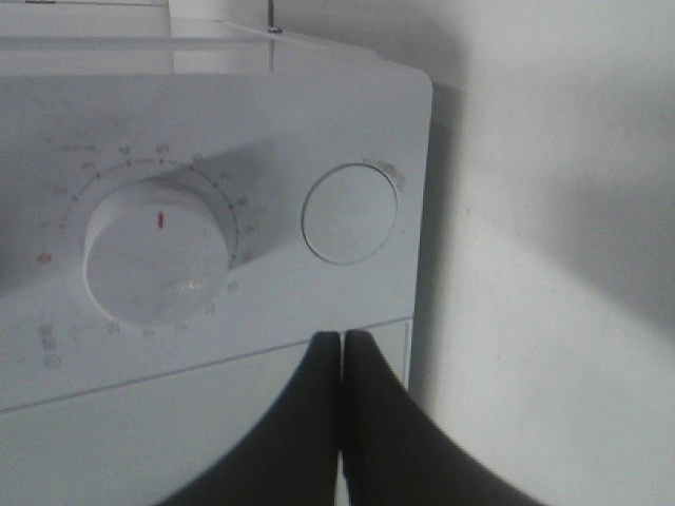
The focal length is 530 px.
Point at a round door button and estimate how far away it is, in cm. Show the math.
Pixel: (350, 213)
Endpoints: (338, 265), (359, 163)
Apparent size = √((359 − 338)² + (265 − 163)²) = 104 px
Real size ≈ 3.7 cm
Depth = focal length × real size ÷ apparent size = 530 × 3.7 ÷ 104 = 18.9 cm
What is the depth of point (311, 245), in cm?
17.9
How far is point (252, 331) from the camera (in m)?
0.182
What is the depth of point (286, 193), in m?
0.168
